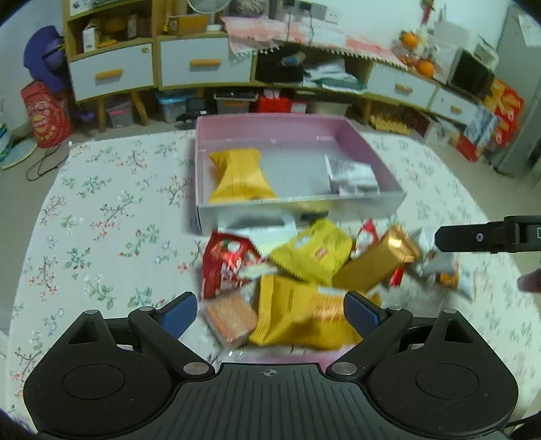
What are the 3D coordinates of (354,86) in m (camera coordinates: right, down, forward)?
(0.379, -0.676, 0.977)

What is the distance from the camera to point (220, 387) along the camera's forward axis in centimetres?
5.3

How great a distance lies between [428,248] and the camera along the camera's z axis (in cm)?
23.5

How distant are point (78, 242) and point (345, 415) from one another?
0.313 meters

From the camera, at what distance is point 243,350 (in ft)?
0.658

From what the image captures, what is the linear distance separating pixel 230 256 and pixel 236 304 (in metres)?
0.042

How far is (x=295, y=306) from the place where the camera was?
0.190 m

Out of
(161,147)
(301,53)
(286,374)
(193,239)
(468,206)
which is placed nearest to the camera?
(286,374)

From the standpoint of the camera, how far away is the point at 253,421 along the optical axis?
4.3 centimetres

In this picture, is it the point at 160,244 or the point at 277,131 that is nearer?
the point at 160,244

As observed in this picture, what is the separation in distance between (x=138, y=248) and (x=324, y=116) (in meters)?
0.351

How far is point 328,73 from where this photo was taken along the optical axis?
37.30 inches

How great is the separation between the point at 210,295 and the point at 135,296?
3.06 inches

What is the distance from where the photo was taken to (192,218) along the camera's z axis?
28.1 centimetres

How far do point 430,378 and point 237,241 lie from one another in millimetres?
181

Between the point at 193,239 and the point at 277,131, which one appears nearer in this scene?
the point at 193,239

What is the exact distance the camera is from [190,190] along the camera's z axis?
30.9 cm

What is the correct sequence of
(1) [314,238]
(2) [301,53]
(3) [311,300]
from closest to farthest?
1. (3) [311,300]
2. (1) [314,238]
3. (2) [301,53]

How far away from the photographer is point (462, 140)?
1311 mm

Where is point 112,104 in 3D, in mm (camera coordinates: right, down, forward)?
(-697, -566, 836)

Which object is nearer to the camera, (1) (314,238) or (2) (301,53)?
(1) (314,238)

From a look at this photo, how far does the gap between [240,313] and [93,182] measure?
29.0 cm

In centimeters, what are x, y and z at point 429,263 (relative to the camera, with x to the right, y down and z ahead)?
(18.3, 3.5, 25.1)
